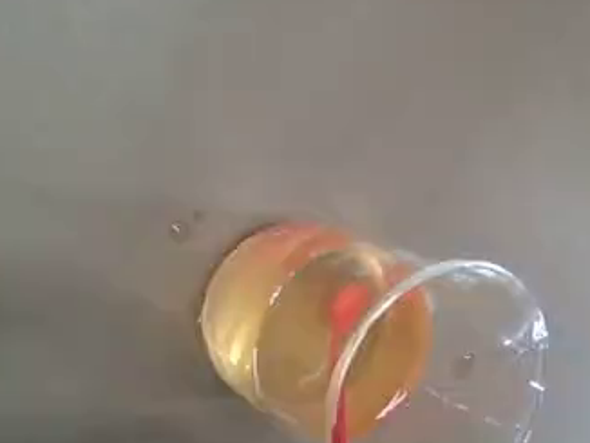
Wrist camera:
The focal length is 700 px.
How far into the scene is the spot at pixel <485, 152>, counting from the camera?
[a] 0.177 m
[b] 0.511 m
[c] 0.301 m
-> [c] 0.301 m
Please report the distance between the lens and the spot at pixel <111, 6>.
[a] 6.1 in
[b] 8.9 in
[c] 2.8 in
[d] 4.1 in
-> [b] 8.9 in
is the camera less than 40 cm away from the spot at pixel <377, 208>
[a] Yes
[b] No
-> [a] Yes
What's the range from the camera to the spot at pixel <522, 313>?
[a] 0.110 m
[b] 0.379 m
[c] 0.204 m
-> [c] 0.204 m
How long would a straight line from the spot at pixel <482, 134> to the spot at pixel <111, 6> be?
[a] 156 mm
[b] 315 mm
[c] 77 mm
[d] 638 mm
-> [a] 156 mm
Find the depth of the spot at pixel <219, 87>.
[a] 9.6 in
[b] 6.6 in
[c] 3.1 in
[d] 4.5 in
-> [a] 9.6 in
